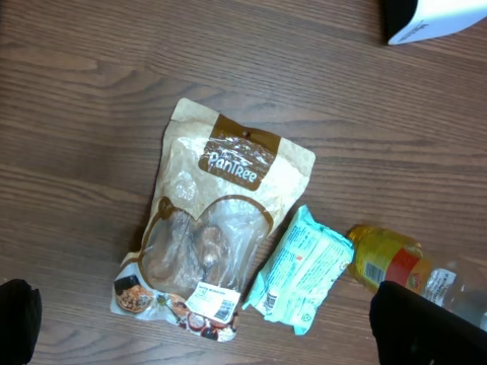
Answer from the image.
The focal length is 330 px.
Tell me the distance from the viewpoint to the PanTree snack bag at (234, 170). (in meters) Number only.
0.332
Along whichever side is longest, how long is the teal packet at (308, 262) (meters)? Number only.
0.115
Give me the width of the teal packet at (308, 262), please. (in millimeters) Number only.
70
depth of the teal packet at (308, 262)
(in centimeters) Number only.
33.7
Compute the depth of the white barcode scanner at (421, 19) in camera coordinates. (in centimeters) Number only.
29.4
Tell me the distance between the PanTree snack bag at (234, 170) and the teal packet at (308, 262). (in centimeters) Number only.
12.1
